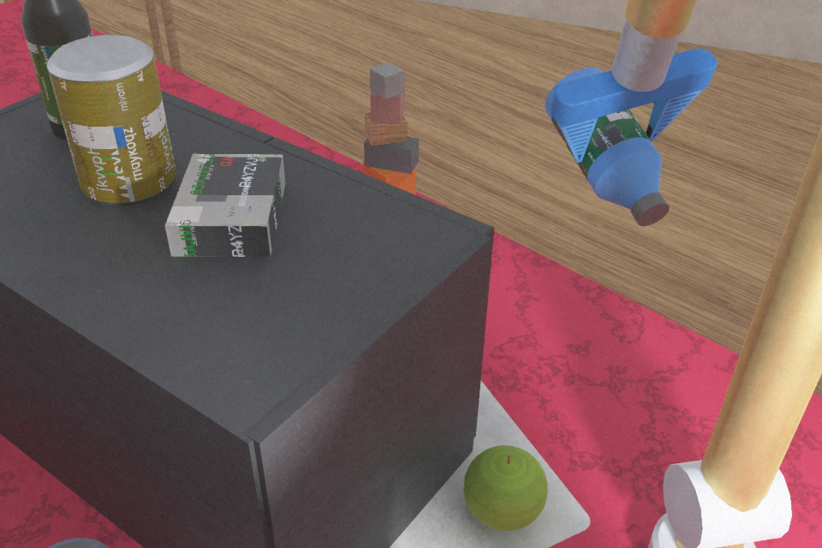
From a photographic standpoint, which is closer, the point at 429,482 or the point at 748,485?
the point at 748,485

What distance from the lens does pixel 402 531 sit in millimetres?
704

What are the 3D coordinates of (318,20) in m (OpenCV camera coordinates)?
(-0.347, -0.944, 3.141)

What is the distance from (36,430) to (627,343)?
1.888 ft

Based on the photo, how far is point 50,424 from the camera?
673 mm

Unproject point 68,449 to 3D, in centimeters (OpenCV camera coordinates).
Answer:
(-27.7, 14.2, 68.1)

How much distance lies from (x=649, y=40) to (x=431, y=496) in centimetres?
41.3

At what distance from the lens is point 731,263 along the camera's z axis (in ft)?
6.598

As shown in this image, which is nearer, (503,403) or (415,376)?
(415,376)

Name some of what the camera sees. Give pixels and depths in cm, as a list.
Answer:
- bottle [620, 161]: 72.5 cm
- cube [387, 109]: 101.7 cm

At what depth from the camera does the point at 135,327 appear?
21.37 inches

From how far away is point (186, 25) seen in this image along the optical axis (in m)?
3.096

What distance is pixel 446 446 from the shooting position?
0.713 m

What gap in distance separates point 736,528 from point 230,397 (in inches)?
14.38

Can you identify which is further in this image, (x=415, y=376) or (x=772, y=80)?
(x=772, y=80)

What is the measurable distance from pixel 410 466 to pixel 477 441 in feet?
0.441

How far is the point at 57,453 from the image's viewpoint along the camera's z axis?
0.703 meters

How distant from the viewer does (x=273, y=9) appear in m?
3.222
